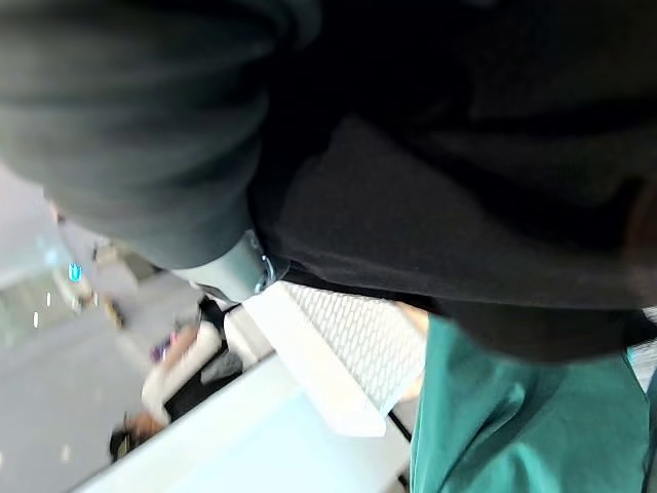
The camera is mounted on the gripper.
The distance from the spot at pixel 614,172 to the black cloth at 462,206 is 0.04 m.
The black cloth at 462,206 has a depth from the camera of 0.08 m.
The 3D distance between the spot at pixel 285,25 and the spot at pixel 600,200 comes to 0.09 m.
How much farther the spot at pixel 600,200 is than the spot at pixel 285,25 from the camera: 0.03 m.
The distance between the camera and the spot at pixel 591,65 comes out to 0.07 m.
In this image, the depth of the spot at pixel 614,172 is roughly 0.08 m.
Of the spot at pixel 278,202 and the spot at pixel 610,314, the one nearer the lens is the spot at pixel 278,202.
